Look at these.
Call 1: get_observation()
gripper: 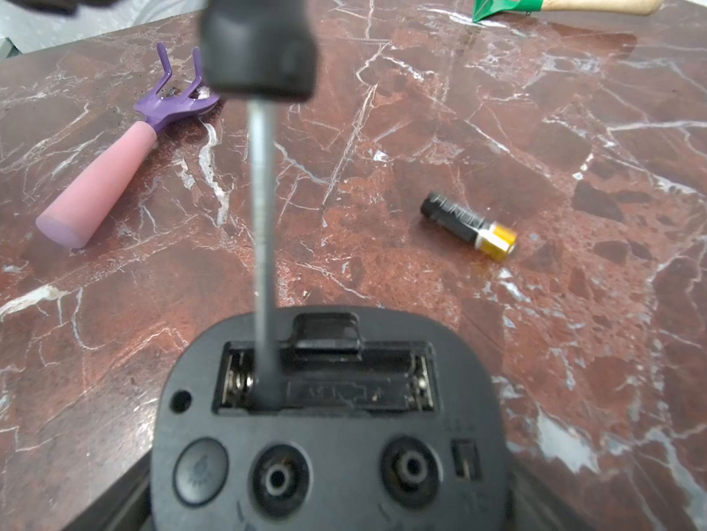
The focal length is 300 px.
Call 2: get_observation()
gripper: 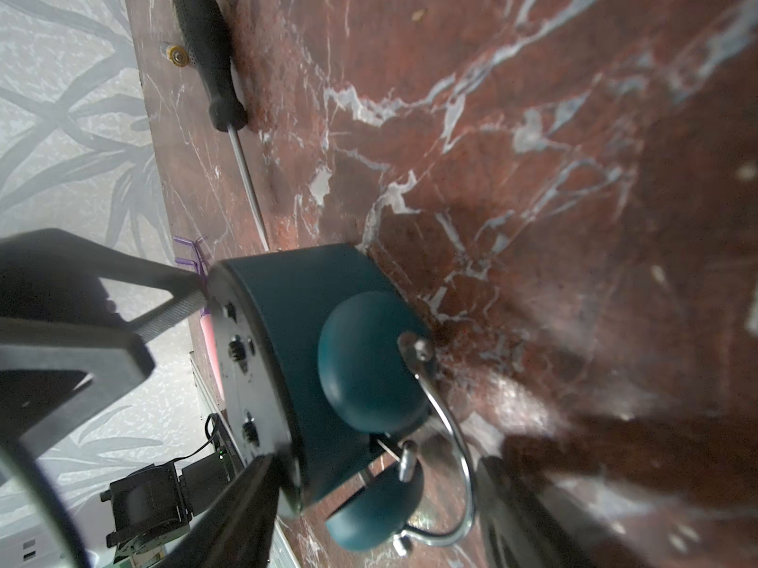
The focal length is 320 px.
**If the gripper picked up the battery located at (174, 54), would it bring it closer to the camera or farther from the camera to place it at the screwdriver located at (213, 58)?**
closer

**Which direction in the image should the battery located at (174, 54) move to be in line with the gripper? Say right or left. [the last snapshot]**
right

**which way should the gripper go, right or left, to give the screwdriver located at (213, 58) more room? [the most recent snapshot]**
right

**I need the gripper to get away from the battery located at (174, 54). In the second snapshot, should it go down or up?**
down

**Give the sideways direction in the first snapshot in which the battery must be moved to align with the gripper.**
left

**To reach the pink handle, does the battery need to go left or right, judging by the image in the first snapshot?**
left

